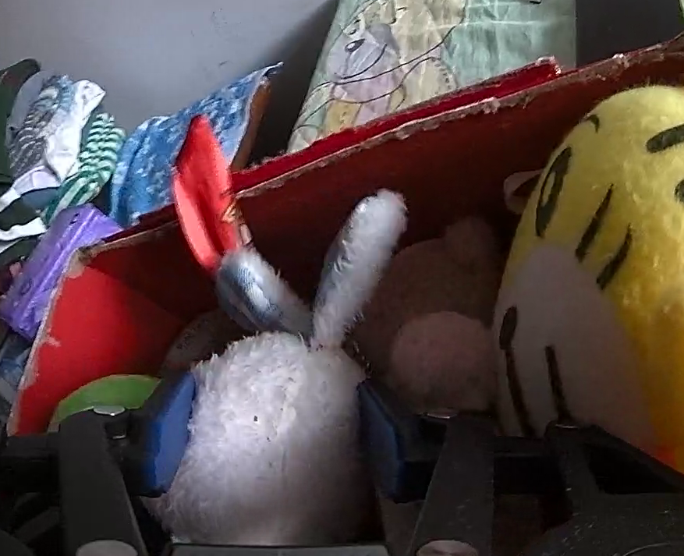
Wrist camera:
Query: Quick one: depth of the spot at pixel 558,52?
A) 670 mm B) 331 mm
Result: B
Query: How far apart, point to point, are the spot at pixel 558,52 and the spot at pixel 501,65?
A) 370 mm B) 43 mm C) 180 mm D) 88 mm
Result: B
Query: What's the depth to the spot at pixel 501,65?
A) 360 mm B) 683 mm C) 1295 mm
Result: A
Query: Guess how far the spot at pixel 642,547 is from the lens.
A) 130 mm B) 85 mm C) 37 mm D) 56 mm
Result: D
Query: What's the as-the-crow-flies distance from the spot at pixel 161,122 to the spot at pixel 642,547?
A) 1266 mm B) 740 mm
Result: B
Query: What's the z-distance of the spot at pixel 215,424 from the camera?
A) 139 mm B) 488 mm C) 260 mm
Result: A
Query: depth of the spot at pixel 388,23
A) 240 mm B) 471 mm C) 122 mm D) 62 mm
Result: B
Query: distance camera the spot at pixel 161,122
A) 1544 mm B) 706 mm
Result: B
